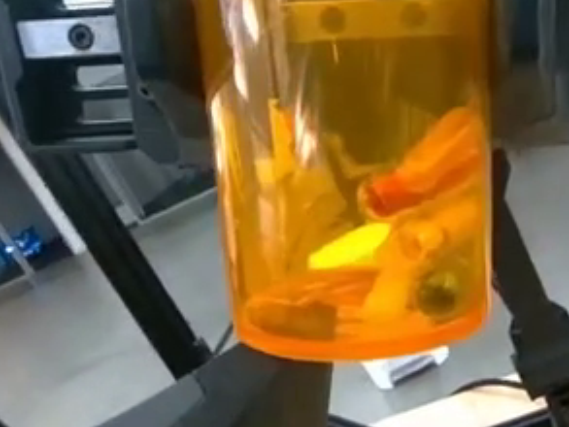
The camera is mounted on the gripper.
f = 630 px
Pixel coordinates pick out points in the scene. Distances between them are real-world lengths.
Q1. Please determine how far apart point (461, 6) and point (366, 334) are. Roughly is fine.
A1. Around 42 mm, point to point.

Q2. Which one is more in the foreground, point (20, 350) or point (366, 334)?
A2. Point (366, 334) is closer to the camera.

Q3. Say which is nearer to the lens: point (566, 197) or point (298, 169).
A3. That's point (298, 169).

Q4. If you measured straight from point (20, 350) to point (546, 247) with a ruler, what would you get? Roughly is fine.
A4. Around 4322 mm, point to point.

